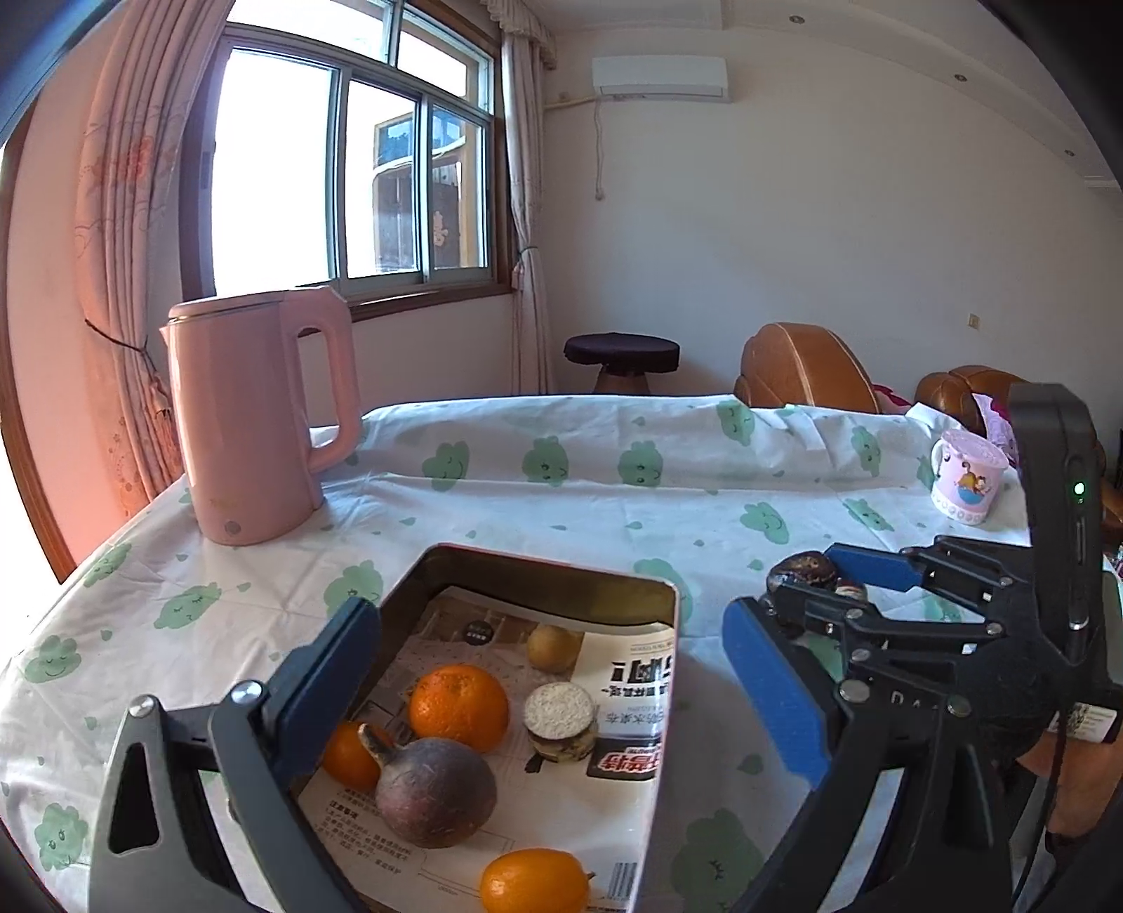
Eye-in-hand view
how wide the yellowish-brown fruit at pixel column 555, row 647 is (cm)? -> 2.9 cm.
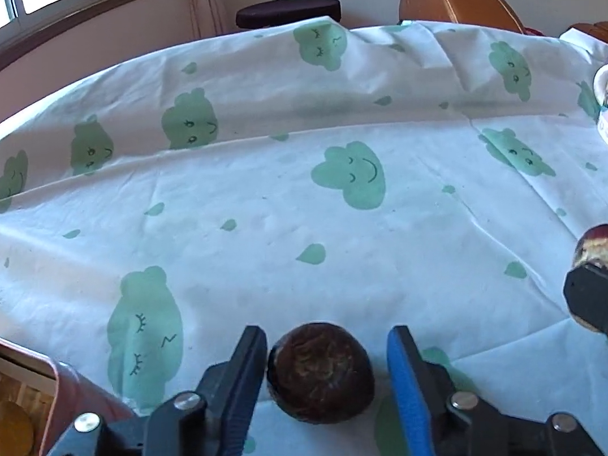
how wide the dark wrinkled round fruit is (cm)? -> 3.5 cm.
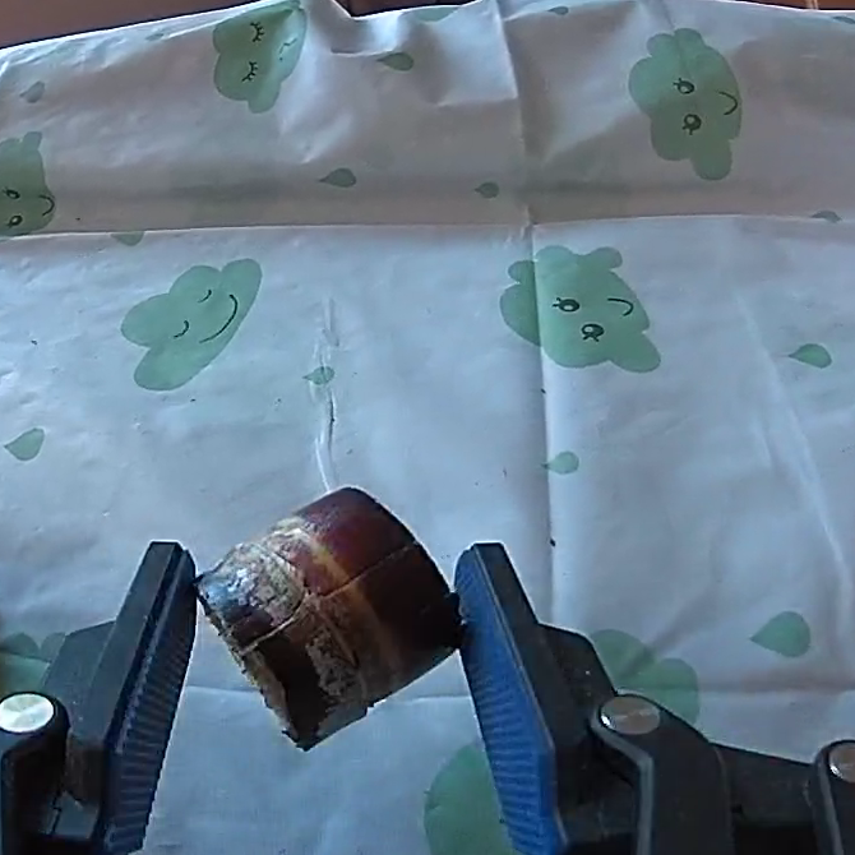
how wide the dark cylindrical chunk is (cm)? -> 3.2 cm.
